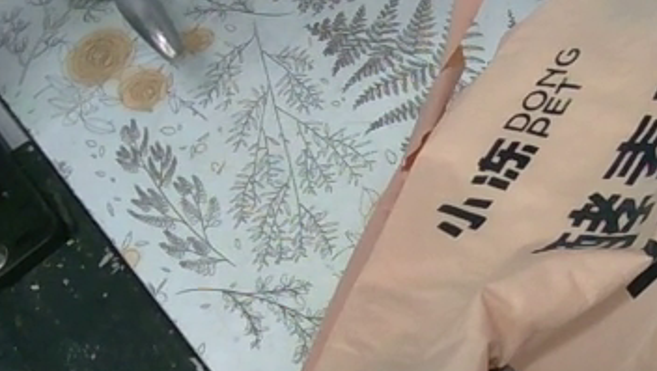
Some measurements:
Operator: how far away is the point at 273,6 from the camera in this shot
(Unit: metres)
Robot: approx. 0.477 m
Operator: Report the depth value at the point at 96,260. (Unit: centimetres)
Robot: approx. 41.8 cm
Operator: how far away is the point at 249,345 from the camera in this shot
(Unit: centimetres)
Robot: approx. 36.9 cm
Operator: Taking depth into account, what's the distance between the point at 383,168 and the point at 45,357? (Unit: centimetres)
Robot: approx. 17.9 cm
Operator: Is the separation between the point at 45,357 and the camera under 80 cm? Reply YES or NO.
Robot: YES
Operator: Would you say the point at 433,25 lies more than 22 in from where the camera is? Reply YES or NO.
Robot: NO
